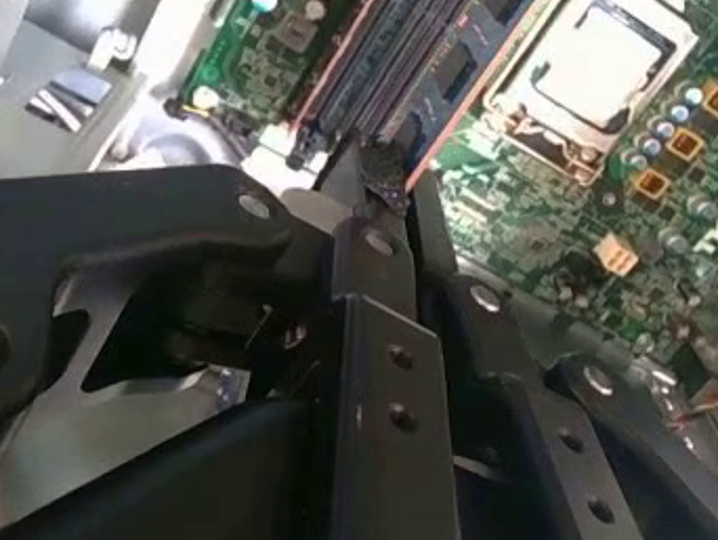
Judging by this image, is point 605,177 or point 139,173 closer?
point 139,173

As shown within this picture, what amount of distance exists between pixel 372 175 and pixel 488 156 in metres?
0.165

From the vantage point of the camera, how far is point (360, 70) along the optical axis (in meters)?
0.279

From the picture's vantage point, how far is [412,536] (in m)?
0.070

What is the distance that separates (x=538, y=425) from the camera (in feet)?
0.302

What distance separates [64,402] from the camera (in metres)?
0.089

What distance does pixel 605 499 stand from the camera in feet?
0.281

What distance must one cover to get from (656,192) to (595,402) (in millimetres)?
214

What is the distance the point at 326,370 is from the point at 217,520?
2.5 centimetres

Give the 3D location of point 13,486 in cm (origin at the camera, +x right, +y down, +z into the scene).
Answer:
(-3.0, 1.9, 7.3)

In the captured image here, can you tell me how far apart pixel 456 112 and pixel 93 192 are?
75 millimetres

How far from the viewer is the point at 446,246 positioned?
0.141 metres

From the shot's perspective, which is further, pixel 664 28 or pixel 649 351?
pixel 649 351

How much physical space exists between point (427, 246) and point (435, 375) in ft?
0.147

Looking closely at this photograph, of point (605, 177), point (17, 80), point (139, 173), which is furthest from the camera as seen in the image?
point (605, 177)

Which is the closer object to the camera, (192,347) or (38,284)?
(38,284)

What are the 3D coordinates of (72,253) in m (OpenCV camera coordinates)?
(-0.029, -0.002, 0.085)

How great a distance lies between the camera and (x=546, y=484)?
0.275 ft

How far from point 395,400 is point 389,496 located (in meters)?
0.015

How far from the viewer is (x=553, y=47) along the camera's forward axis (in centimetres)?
28.0

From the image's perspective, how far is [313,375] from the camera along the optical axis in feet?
0.311

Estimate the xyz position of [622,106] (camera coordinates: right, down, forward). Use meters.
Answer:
(0.092, -0.058, 0.289)

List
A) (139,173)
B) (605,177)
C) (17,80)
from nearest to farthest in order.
(139,173) < (17,80) < (605,177)
